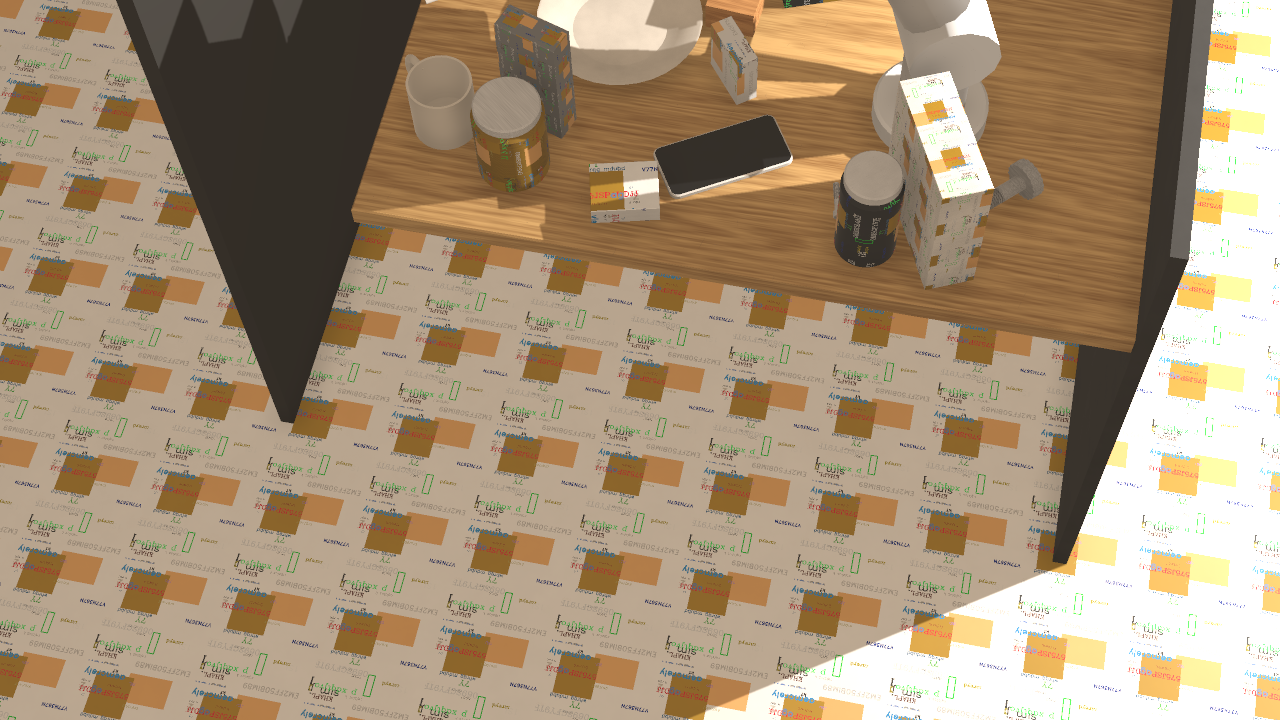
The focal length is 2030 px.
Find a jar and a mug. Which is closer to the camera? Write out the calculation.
Jar: pixel (869, 209), depth ≈ 228.6 cm
Mug: pixel (440, 100), depth ≈ 252.8 cm
Depths: 228.6 < 252.8
Closer to the camera: jar
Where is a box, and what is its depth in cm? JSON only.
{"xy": [539, 63], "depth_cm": 238.3}
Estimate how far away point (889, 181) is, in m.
2.28
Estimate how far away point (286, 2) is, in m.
2.65
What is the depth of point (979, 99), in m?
2.47
